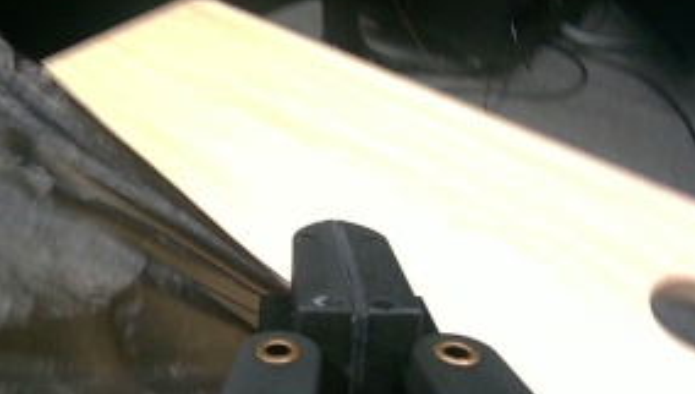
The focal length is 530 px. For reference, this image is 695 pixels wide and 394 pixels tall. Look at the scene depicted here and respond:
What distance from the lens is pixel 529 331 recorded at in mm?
292

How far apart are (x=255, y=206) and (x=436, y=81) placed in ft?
4.75

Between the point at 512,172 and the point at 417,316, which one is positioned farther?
the point at 512,172

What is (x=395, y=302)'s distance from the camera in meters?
0.08

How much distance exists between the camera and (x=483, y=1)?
61.95 inches

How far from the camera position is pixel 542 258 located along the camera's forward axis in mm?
329

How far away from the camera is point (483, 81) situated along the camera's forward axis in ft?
5.71

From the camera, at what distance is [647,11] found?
178.9cm

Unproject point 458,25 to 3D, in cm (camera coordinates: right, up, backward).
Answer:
(32.0, 50.1, -164.1)

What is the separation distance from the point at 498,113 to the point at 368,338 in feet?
5.33

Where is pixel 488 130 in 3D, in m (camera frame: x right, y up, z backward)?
(0.103, 0.049, -0.416)

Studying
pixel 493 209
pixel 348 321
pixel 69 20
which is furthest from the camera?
pixel 69 20

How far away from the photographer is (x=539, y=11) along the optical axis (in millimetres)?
1785

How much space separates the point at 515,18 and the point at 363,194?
1.48 meters

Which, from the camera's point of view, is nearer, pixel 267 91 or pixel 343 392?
pixel 343 392

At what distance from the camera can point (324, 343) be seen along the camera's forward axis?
79mm

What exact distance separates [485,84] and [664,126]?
0.49 metres

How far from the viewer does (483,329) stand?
0.29m

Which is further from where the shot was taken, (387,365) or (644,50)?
(644,50)

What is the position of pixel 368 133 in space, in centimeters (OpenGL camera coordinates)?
(1.4, 4.8, -41.4)

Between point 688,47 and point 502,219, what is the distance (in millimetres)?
1545

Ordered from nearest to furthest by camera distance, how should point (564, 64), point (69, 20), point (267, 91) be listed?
1. point (267, 91)
2. point (69, 20)
3. point (564, 64)

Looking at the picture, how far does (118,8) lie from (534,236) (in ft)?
3.95
